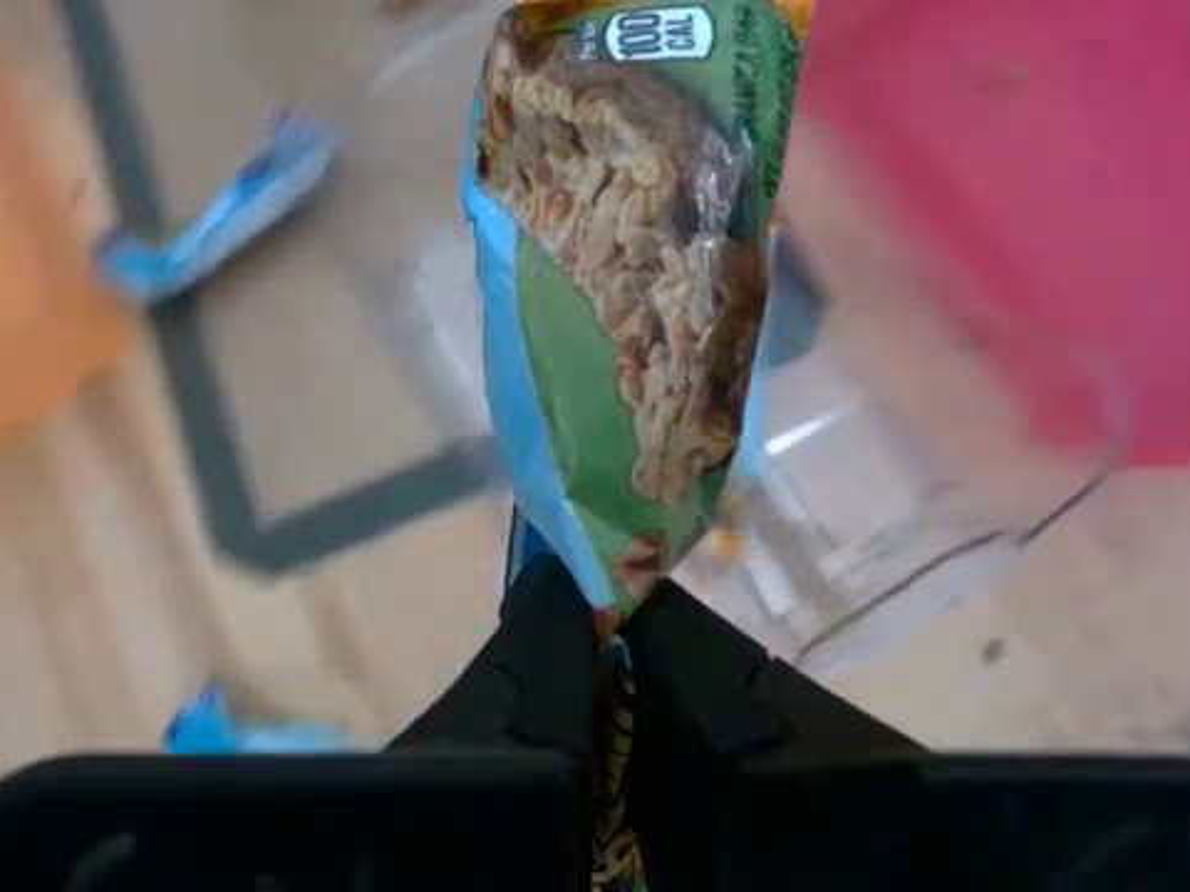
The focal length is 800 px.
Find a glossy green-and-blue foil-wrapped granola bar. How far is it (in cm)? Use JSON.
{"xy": [633, 298], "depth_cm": 8.4}
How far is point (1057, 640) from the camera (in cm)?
30.6
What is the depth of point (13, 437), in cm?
38.5
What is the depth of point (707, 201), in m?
0.083
